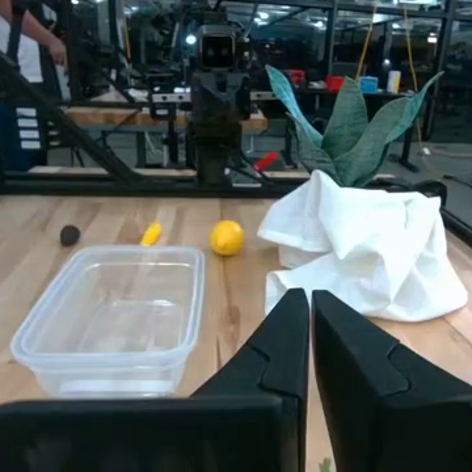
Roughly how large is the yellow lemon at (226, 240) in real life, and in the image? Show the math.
Actual span ≈ 4.1 cm
Opposite edges: (226, 220), (226, 255)
Apparent span = 255 − 220 = 35 px
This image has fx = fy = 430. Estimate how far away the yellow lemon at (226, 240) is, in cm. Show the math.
Depth = focal length × actual span ÷ apparent span = 430 × 4.1 ÷ 35 = 50.4 cm
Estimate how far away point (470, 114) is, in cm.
421.5
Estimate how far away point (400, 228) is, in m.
0.426
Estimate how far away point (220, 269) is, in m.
0.494
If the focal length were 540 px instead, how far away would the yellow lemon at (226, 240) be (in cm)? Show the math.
Depth = focal length × actual span ÷ apparent span = 540 × 4.1 ÷ 35 = 63.3 cm
